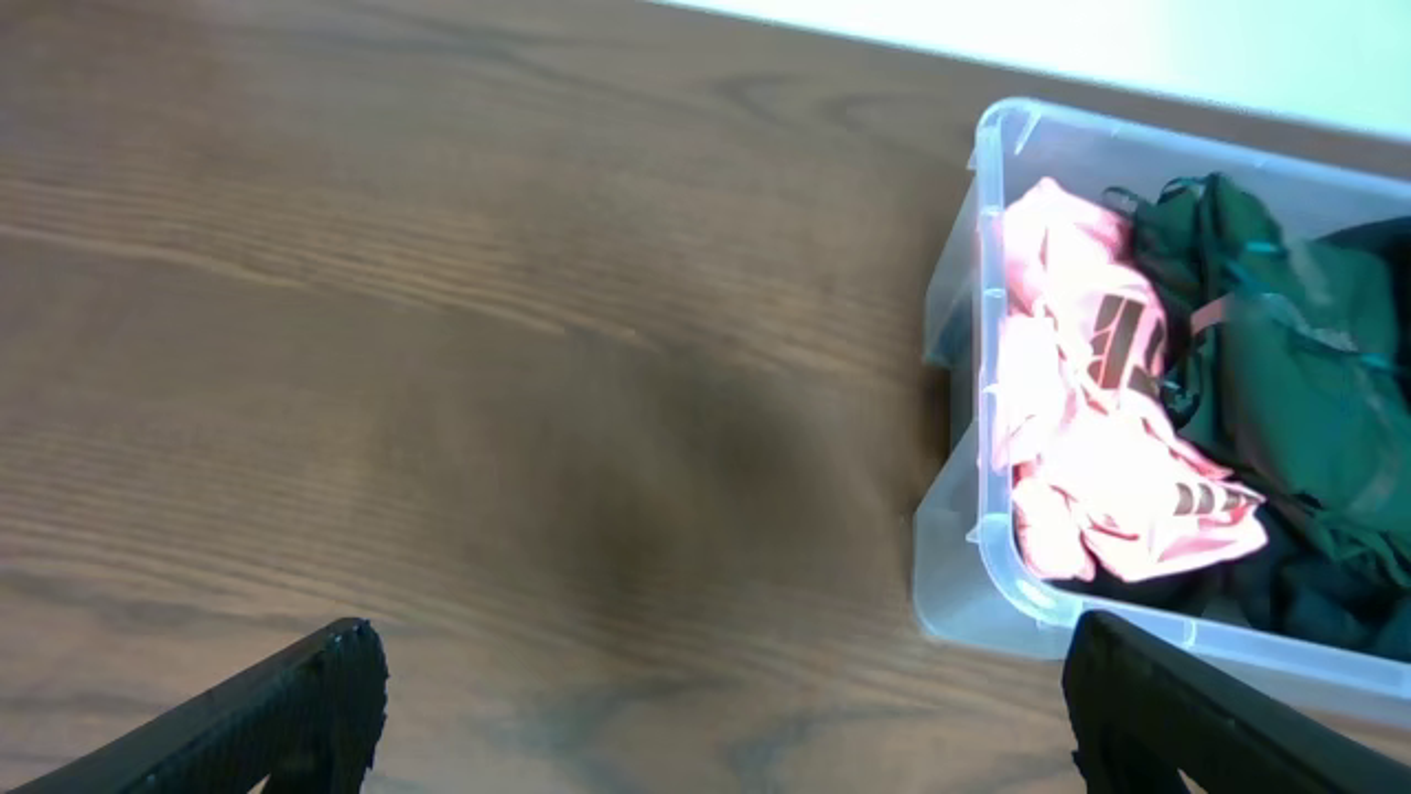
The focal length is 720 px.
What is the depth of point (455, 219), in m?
0.47
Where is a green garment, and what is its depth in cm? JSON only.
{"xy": [1286, 404], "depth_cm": 28.1}
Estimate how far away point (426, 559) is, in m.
0.36
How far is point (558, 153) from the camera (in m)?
0.51
